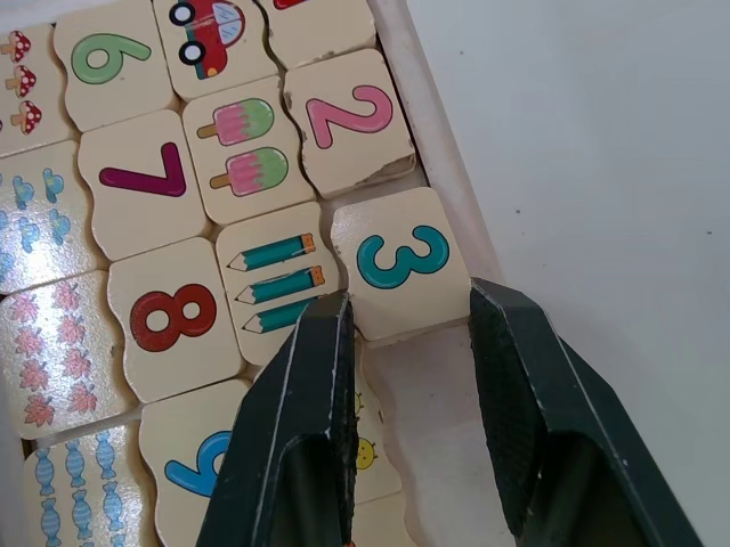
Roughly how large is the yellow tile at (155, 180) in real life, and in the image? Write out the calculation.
Real size ≈ 2.6 cm
Endpoints: (94, 197), (193, 170)
Size in the image = √((193 − 94)² + (197 − 170)²) = 103 px
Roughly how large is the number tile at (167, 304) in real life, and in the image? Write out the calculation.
Real size ≈ 3.5 cm
Endpoints: (154, 251), (189, 389)
Size in the image = √((189 − 154)² + (389 − 251)²) = 142 px
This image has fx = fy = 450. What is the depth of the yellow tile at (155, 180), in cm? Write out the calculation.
Depth = focal length × real size ÷ size in the image = 450 × 2.6 ÷ 103 = 11.4 cm
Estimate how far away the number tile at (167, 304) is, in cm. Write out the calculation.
Depth = focal length × real size ÷ size in the image = 450 × 3.5 ÷ 142 = 11.1 cm
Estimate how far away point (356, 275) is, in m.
0.100
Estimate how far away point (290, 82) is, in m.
0.113
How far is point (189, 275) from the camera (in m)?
0.108
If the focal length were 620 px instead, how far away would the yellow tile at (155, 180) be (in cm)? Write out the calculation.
Depth = focal length × real size ÷ size in the image = 620 × 2.6 ÷ 103 = 15.7 cm
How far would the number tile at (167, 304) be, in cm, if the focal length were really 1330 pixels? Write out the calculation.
Depth = focal length × real size ÷ size in the image = 1330 × 3.5 ÷ 142 = 32.8 cm
